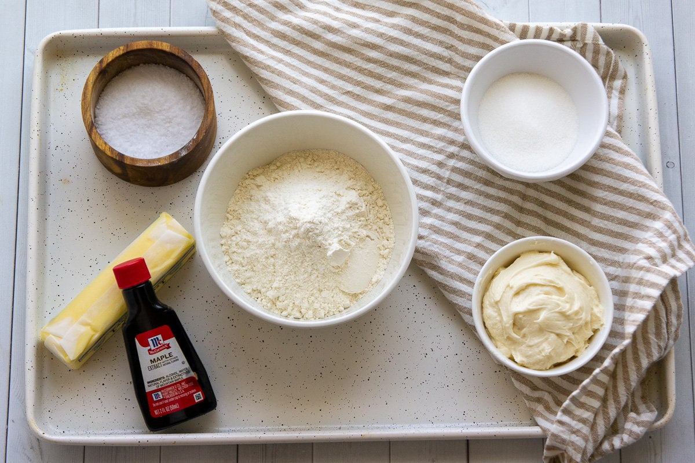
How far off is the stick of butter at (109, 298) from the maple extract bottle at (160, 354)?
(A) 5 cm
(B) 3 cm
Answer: (A) 5 cm
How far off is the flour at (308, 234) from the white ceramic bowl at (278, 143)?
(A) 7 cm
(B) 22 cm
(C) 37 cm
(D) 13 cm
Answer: (A) 7 cm
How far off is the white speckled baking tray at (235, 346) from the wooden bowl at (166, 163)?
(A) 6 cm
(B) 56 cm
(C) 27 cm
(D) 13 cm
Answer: (D) 13 cm
